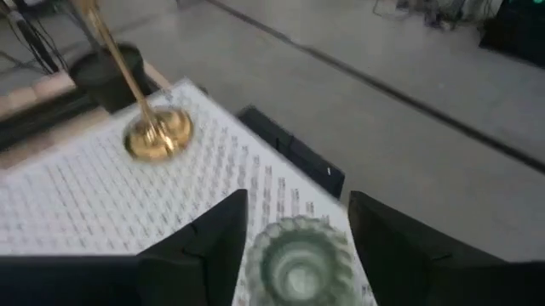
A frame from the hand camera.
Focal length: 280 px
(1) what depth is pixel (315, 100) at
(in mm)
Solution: 1673 millimetres
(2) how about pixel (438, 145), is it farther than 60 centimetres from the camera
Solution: yes
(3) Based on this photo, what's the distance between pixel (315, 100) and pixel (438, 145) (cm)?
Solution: 70.5 centimetres
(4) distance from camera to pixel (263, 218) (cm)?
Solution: 20.9 centimetres
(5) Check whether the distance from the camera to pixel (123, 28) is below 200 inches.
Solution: yes
